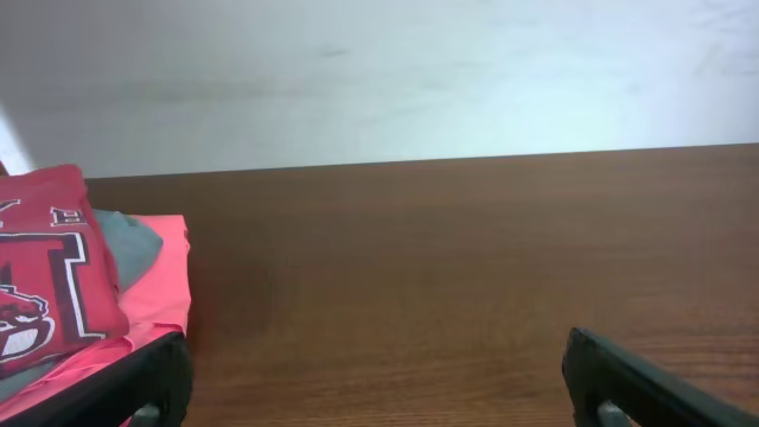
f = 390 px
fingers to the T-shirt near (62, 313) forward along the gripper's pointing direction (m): 0.086
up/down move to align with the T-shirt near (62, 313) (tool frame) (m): down by 0.063
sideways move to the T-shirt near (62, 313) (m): left by 0.167
